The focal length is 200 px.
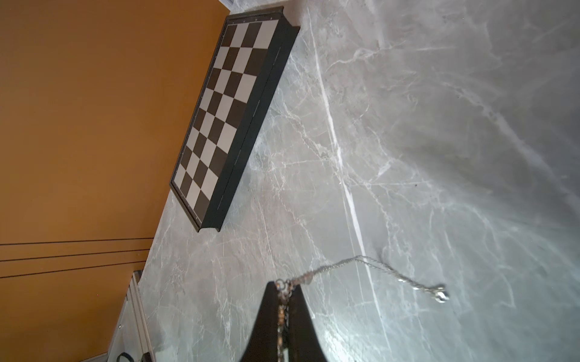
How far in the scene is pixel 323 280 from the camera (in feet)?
0.674

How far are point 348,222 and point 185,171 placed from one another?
301 millimetres

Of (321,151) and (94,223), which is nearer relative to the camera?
(321,151)

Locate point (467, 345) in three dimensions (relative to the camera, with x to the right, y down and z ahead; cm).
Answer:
(12.1, 10.4, 13.4)

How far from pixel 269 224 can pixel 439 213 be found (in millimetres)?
180

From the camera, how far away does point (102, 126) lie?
42.1 centimetres

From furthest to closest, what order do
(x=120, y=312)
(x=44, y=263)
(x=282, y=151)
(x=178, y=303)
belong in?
(x=120, y=312) → (x=44, y=263) → (x=178, y=303) → (x=282, y=151)

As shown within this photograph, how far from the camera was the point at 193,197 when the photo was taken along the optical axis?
335 mm

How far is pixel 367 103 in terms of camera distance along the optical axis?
206 millimetres

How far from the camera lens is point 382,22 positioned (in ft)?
0.686

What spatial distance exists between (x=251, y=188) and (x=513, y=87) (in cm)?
27.2

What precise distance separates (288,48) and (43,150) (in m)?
0.483

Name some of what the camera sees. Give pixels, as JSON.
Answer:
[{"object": "thin silver chain necklace", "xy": [376, 267]}]

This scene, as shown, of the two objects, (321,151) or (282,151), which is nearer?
(321,151)

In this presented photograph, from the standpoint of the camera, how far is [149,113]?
465 millimetres

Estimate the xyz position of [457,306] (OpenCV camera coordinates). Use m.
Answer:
(0.120, 0.084, 0.140)

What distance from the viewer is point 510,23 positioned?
14.5 cm

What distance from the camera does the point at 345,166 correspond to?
21.0 centimetres
